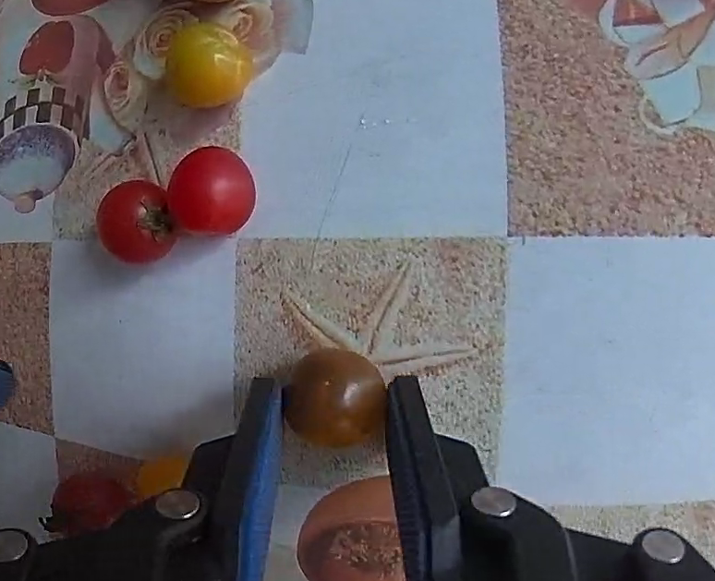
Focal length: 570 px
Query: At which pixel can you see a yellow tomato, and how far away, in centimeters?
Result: column 207, row 65, 12.3 cm
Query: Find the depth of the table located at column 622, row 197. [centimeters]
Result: 11.7 cm
